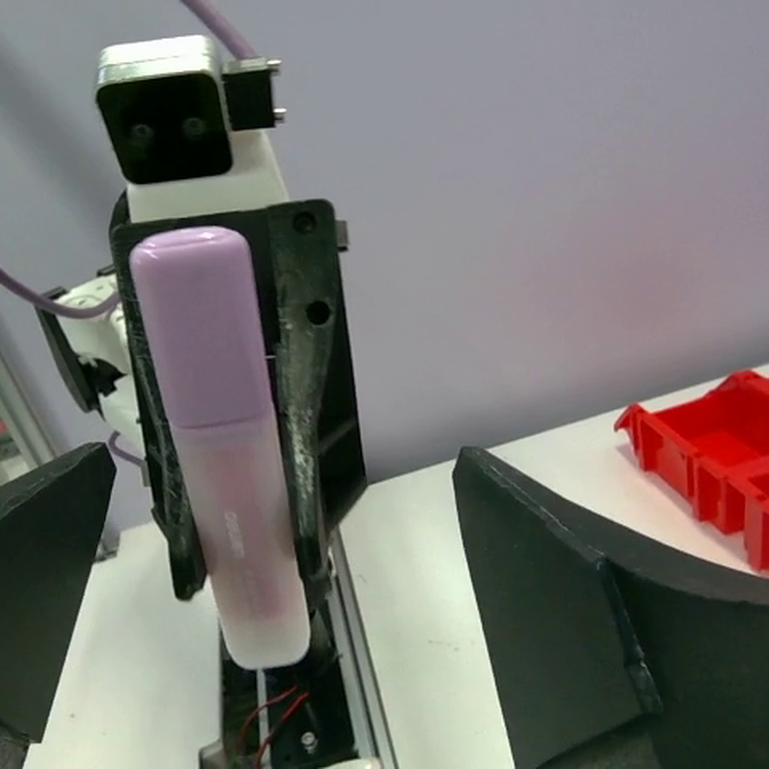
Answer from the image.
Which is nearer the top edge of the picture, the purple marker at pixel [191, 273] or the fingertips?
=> the purple marker at pixel [191, 273]
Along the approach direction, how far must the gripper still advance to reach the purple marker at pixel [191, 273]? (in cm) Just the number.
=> 1.3
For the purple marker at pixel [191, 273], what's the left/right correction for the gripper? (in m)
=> 0.016 to the left
